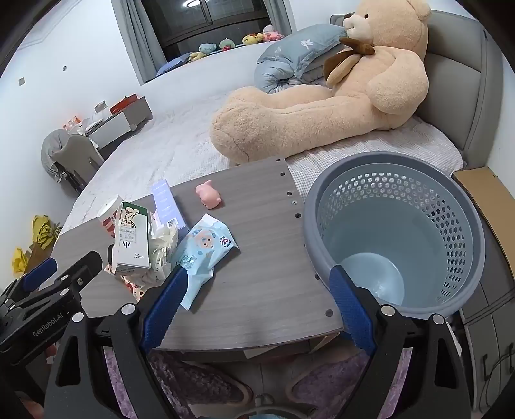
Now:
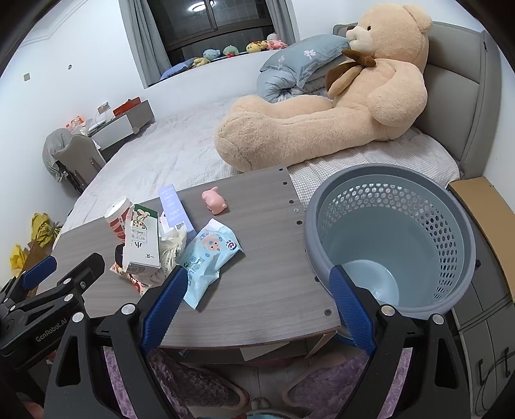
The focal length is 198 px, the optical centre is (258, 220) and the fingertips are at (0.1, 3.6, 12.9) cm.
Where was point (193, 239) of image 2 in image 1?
[185, 236]
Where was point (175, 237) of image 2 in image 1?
[167, 235]
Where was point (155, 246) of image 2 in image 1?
[145, 245]
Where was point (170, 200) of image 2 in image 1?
[162, 196]
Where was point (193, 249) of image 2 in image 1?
[185, 247]
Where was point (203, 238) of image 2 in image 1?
[195, 234]
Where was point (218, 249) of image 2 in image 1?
[212, 246]
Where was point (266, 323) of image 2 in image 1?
[262, 325]
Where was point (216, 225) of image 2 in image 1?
[210, 220]
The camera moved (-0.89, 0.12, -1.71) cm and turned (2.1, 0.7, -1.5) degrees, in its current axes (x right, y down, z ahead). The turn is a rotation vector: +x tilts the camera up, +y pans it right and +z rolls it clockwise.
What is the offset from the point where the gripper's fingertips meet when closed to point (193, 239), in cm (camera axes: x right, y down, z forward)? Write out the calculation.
Match in image 1: (185, 236)
Lens distortion: small
Corrected for the turn = (185, 236) rotated by (-2.1, -0.7, 1.5) degrees = (181, 241)
Parallax in x = 181 - 193 = -12 px
Pixels from centre = 181 - 258 = -77 px
Depth = (focal length * move right - pixels from centre * move ahead) / parallax = (198 * (-0.89) - (-77) * (-1.71)) / (-12) = (-176.22 - 131.67) / (-12) = -307.89 / (-12) = 25.7 cm
Right of the camera ~ -8.8 cm
Down from the camera ~ 2.6 cm
From the fingertips = (right, down, depth) - fingertips = (-8.8, 2.6, 25.7) - (0.1, 3.6, 12.9) = (-8.9, -1.0, 12.8) cm
Between the fingers? no
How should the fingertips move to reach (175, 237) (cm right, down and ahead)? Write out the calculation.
Match in image 1: (167, 235)
Lens distortion: too large to triangulate
Depth by eye ~ 23.1 cm
Right of the camera ~ -10.3 cm
Down from the camera ~ 2.1 cm
From the fingertips = (right, down, depth) - fingertips = (-10.3, 2.1, 23.1) - (0.1, 3.6, 12.9) = (-10.4, -1.5, 10.2) cm
Between the fingers? no
